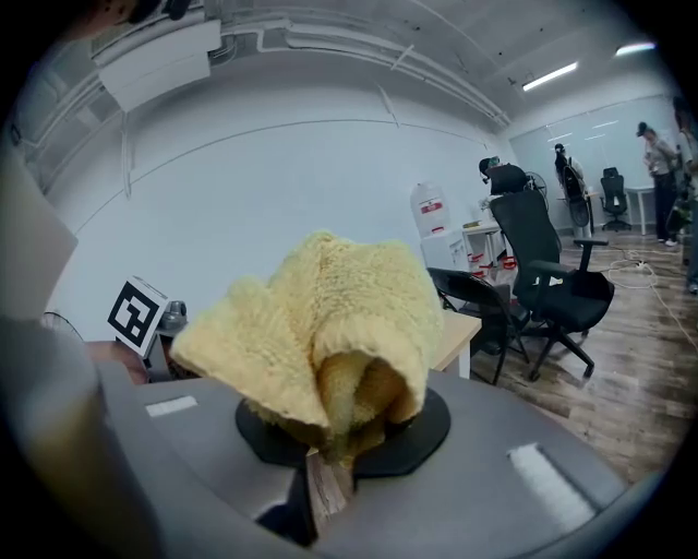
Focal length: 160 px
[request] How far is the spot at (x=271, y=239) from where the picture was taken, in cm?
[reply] ~105 cm
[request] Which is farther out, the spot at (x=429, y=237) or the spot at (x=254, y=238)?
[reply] the spot at (x=429, y=237)
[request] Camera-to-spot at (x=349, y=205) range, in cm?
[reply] ~125 cm
